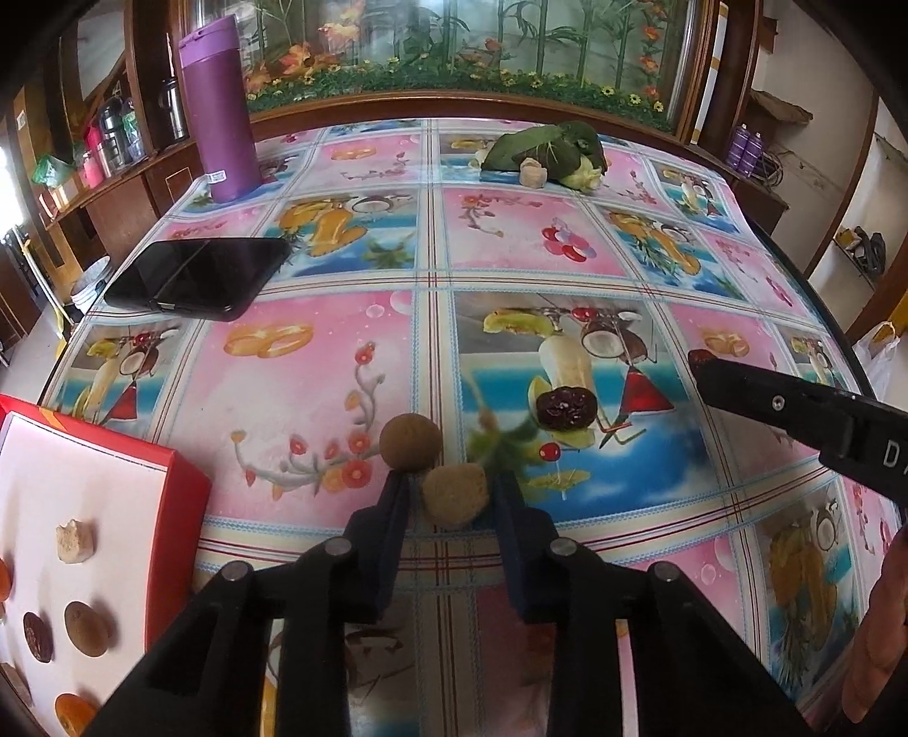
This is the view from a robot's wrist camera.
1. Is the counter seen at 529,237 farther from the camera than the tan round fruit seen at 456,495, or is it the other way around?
Comparing the tan round fruit seen at 456,495 and the counter seen at 529,237, the more distant object is the counter.
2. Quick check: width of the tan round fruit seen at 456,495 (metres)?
The estimated width of the tan round fruit seen at 456,495 is 0.023 metres.
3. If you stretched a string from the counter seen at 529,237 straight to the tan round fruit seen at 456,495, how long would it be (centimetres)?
Between the counter seen at 529,237 and the tan round fruit seen at 456,495, the distance is 19.4 centimetres.
